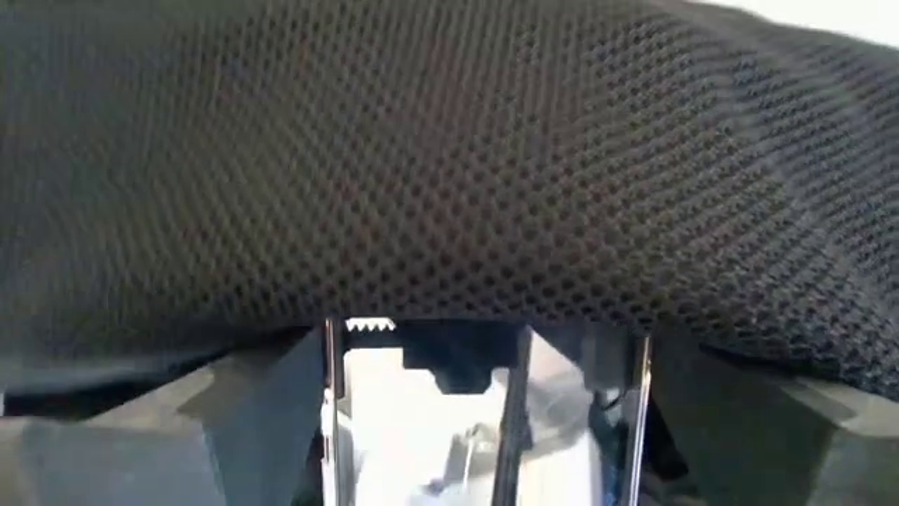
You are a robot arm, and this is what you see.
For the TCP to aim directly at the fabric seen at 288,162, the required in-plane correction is 0.04 m to the left and 0.04 m up.
